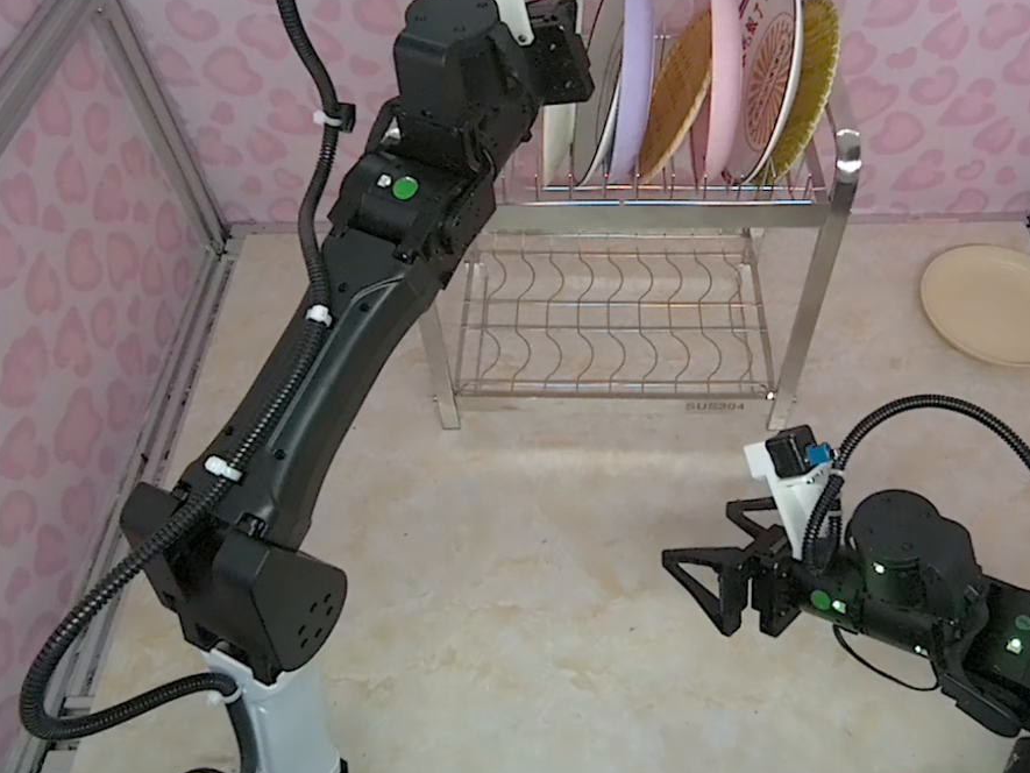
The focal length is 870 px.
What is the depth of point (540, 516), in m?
0.953
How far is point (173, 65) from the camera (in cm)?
105.9
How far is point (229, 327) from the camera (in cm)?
112.8
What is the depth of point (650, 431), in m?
1.016
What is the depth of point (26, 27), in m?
0.859
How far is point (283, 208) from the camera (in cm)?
123.5
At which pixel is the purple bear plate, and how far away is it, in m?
(639, 40), 0.699 m
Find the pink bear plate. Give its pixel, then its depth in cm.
(710, 158), 74.4 cm
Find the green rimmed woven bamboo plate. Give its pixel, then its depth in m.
(822, 58), 0.726 m
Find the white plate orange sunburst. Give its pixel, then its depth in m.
(768, 23), 0.823 m
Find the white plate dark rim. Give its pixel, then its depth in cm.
(603, 160), 74.0 cm
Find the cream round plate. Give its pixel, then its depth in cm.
(1004, 307), 116.5 cm
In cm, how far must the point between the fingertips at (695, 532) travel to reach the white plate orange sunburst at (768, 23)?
47.2
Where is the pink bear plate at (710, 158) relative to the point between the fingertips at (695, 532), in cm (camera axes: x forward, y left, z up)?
0.9, -1.4, 31.7
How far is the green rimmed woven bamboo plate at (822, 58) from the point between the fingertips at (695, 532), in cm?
41.1
